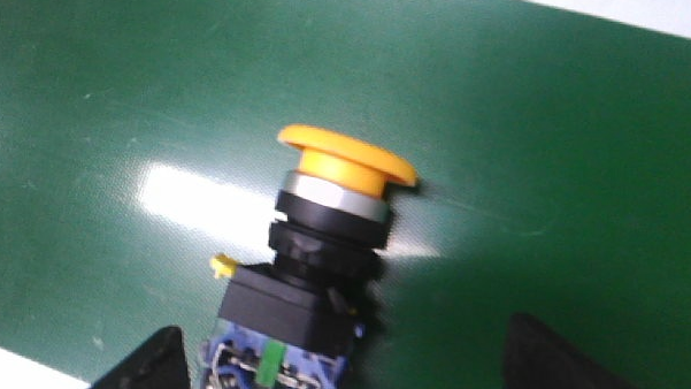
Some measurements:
Prompt: How far are the pincers' tips from the matte green conveyor belt? I need it in centimeters.
Response: My estimate: 9.4 cm.

